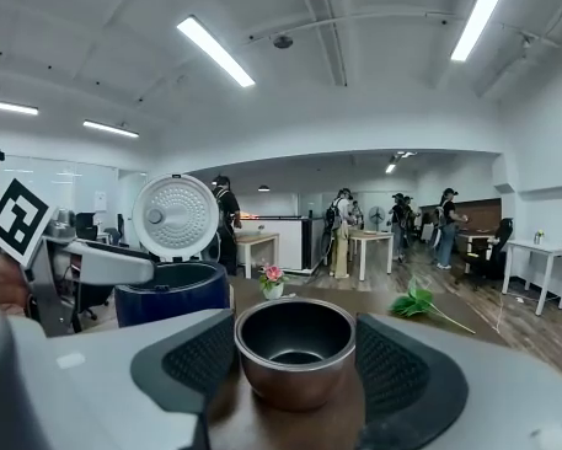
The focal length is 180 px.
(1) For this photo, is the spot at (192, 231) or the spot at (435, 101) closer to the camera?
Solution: The spot at (192, 231)
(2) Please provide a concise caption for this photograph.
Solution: A gripper is positioned around a metal pot on a brown table, with people working in a large room beyond.
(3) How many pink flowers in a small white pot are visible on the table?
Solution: There is one small white pot with a pink flower on the table.
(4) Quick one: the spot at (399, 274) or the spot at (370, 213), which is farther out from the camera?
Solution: The spot at (370, 213)
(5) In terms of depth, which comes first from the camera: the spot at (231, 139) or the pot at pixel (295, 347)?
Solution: The pot at pixel (295, 347)
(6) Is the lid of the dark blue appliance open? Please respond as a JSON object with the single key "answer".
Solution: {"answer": "yes"}
